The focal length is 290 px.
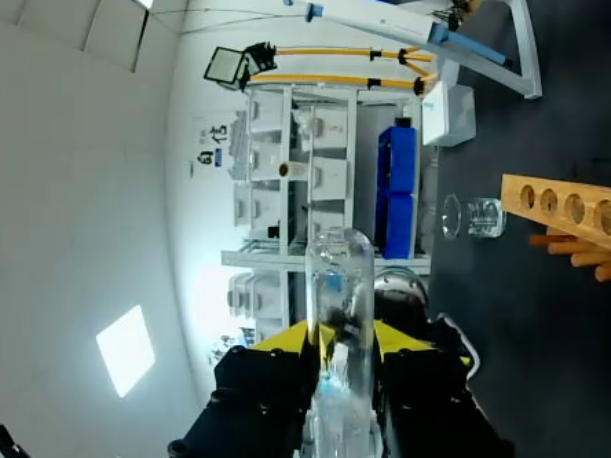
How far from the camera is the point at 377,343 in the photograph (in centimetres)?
11.1

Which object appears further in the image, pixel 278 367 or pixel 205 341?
pixel 205 341

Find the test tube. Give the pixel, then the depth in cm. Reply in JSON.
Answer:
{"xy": [340, 380], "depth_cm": 10.9}

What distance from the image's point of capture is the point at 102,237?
68.04 inches

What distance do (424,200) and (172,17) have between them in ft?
9.30

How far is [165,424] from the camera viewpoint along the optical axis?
223.9cm

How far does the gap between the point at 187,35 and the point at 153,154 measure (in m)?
1.23

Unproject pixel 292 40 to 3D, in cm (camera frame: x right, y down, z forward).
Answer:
(-16.1, -160.6, 211.6)

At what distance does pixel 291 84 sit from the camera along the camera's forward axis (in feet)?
5.58

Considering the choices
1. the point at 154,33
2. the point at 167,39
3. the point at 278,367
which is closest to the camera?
the point at 278,367

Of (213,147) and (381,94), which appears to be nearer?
(381,94)

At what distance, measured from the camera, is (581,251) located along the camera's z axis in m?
0.15

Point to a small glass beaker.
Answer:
(475, 217)

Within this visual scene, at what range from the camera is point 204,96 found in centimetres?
231.2

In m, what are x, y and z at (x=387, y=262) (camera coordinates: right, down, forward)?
(0.528, 0.217, 1.826)

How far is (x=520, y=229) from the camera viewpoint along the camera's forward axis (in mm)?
303

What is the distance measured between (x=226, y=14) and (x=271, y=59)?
3.287 feet

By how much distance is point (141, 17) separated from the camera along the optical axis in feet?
5.28

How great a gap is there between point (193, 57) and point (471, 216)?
2.81 meters
